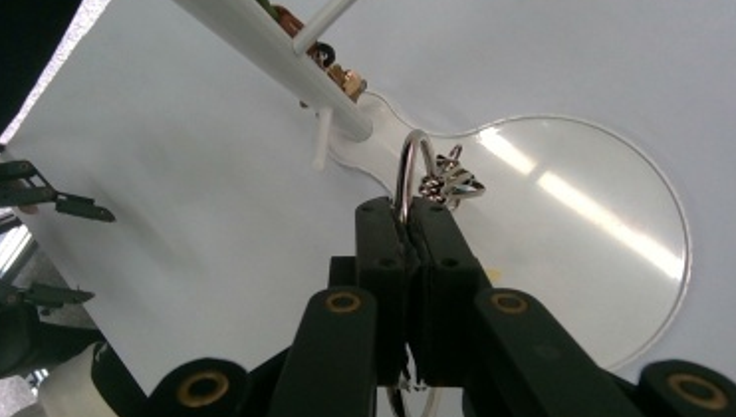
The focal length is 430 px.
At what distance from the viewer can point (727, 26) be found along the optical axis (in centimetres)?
26.3

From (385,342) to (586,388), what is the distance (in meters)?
0.037

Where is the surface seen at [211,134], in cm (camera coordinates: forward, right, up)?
(37.0, -13.6, 6.4)

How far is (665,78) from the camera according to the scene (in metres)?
0.270

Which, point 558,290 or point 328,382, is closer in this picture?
point 328,382

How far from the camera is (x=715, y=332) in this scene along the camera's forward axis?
251mm

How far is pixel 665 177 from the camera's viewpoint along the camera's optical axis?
255mm

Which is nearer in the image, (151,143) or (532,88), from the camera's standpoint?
(532,88)

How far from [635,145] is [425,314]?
0.791 feet

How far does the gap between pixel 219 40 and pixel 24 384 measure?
152.8 cm

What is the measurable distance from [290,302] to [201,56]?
23.1 cm

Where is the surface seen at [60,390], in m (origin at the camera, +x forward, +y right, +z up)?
(0.489, -0.355, -0.210)

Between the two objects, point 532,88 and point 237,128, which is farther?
point 237,128

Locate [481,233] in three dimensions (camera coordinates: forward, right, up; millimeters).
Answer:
(284, 74, -16)

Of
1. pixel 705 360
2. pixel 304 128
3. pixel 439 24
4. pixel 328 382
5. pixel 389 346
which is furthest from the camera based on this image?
pixel 304 128

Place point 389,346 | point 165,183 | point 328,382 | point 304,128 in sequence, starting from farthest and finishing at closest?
point 165,183 > point 304,128 > point 389,346 > point 328,382

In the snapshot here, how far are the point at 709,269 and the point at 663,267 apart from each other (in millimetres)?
29

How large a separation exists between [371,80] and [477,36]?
3.23 inches

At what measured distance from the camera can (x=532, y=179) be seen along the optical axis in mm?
278

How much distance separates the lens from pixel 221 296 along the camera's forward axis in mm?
352

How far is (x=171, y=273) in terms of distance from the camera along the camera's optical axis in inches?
14.53

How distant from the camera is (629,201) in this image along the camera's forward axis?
0.260 metres

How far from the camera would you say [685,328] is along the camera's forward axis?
0.255 m
